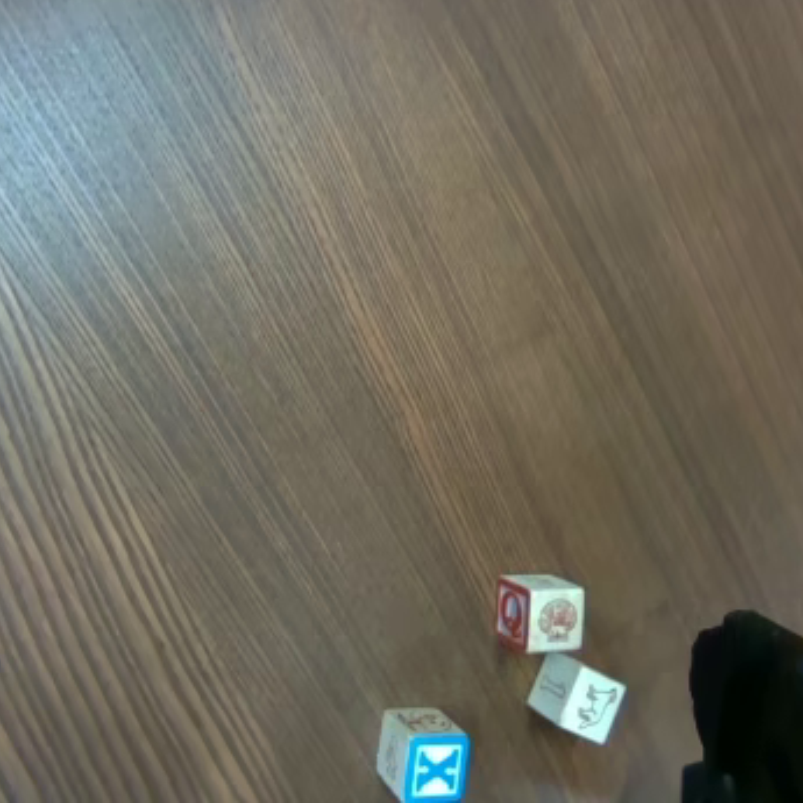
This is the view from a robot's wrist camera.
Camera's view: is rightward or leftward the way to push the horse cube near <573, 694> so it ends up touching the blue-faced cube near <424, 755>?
leftward
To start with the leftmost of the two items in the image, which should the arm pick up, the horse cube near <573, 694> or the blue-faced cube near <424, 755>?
the blue-faced cube
